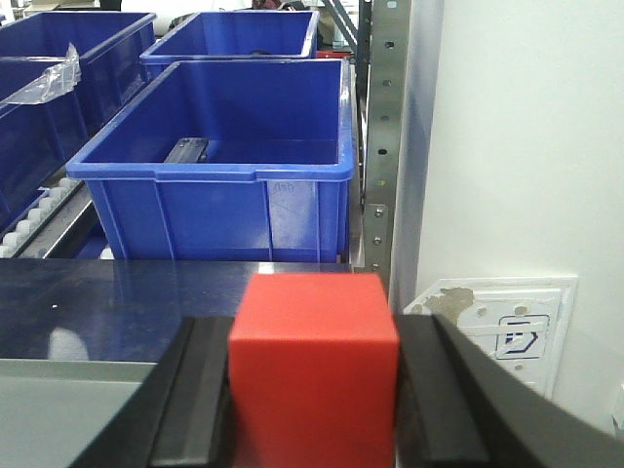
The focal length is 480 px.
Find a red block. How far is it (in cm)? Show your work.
Pixel: (314, 332)
Edge pixels: (228, 370), (397, 370)
Apparent size = 397 − 228 = 169 px
Real size ≈ 3.0 cm
Distance = focal length × real size / apparent size = 480 × 3.0 / 169 = 8.5 cm
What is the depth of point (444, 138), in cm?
78.6
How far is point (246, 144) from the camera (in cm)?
101.7
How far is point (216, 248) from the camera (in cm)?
65.2
